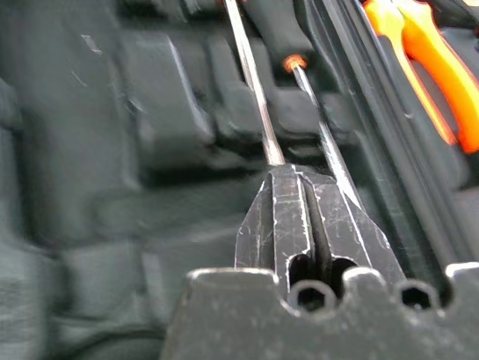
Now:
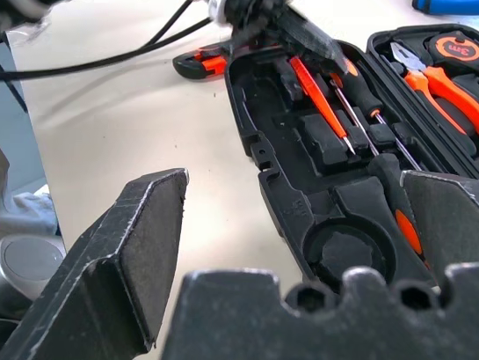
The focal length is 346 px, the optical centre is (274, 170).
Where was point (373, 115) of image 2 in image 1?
[290, 69]
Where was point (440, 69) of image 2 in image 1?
[427, 7]
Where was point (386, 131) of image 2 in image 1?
[305, 110]
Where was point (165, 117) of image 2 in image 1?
out of view
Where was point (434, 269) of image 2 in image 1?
on the gripper
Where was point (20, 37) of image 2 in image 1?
out of view
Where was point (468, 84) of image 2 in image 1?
[461, 46]
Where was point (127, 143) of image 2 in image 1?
out of view
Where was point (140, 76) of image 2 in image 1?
out of view
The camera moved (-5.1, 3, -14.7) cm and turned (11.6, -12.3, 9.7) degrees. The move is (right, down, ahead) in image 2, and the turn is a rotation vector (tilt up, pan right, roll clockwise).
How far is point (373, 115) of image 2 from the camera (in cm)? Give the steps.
Same point in image 1: (290, 69)
Lens distortion: small
Corrected for the turn = (290, 69) rotated by (-11.6, 12.3, -9.7) degrees = (353, 132)
Shift in x = 353 - 373 = -20 px
Pixels from centre = 353 - 274 = 79 px
Depth = (focal length * move right - pixels from centre * move ahead) / shift = (346 * (-5.1) - 79 * (-14.7)) / (-20) = (-1764.6 - (-1161.3)) / (-20) = -603.3 / (-20) = 30.2 cm
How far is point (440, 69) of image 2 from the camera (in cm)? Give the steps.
Same point in image 1: (427, 7)
Lens distortion: small
Corrected for the turn = (427, 7) rotated by (-11.6, 12.3, -9.7) degrees = (482, 43)
Shift in x = 482 - 440 = 42 px
Pixels from centre = 482 - 274 = 208 px
Depth = (focal length * move right - pixels from centre * move ahead) / shift = (346 * (-5.1) - 208 * (-14.7)) / 42 = (-1764.6 - (-3057.6)) / 42 = 1293 / 42 = 30.8 cm
